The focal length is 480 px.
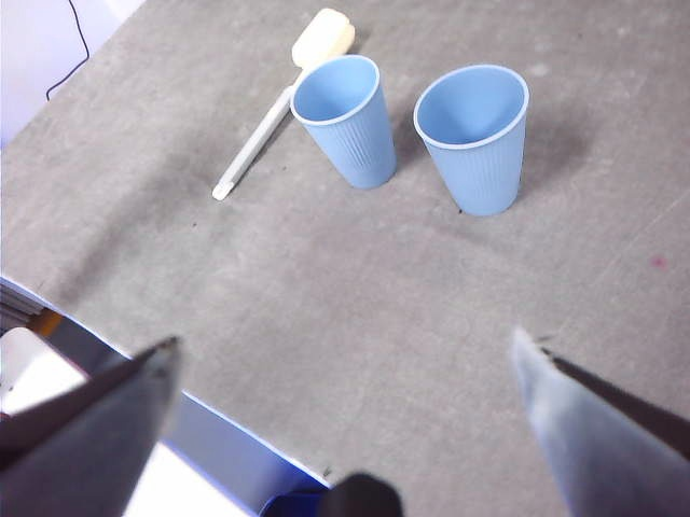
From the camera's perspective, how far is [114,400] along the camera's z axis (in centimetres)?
9.6

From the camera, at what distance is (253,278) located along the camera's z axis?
19.24 inches

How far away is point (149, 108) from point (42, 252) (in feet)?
0.827

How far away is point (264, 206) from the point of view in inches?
21.06

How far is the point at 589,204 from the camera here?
40.2cm

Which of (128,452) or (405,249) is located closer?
(128,452)

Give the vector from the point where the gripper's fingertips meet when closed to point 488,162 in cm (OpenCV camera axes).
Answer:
(9.9, -9.5, 22.2)

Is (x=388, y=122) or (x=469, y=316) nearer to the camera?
(x=469, y=316)

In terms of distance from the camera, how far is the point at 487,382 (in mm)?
361

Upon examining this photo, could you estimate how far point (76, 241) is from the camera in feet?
2.025

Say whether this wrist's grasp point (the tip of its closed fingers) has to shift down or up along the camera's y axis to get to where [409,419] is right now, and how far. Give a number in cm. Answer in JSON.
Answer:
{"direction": "down", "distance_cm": 9.7}

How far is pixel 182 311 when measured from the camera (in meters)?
0.499

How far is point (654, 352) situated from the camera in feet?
1.090

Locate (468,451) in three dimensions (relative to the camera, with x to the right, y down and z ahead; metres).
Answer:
(0.081, 0.137, 0.343)

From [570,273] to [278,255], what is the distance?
0.886 feet

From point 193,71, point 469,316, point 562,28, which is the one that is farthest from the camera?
point 193,71

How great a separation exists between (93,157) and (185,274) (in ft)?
1.015

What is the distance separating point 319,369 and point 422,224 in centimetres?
16.1

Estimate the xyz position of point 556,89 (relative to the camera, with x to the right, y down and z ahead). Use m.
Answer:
(0.196, -0.161, 0.471)

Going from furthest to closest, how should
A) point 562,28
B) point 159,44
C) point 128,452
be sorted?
point 159,44 → point 562,28 → point 128,452

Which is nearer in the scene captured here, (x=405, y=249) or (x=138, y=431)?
(x=138, y=431)

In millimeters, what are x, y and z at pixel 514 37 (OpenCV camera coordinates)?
(174, -238, 527)

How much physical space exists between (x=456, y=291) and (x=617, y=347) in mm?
122

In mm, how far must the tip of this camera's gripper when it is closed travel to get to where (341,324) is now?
296

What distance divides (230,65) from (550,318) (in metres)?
0.568

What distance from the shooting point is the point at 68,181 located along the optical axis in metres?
0.694

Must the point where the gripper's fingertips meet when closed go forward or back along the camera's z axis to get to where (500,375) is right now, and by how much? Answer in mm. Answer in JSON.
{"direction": "forward", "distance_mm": 227}
